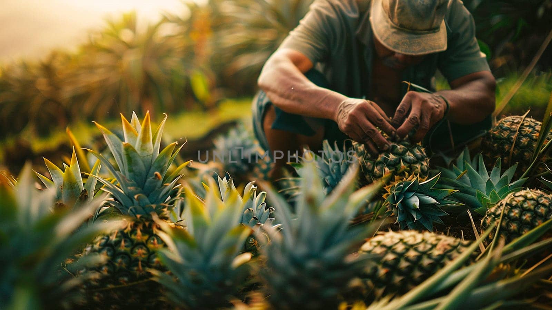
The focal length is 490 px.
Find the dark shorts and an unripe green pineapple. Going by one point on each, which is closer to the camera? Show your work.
Dark shorts: pixel (336, 135), depth ≈ 132.4 cm
Unripe green pineapple: pixel (403, 261), depth ≈ 76.8 cm
Compare the depths: 76.8 < 132.4
Closer: unripe green pineapple
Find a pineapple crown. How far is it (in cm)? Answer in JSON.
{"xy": [140, 168], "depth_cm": 82.6}
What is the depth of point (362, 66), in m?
1.309
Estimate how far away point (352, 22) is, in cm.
124.8
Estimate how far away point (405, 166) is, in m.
0.976
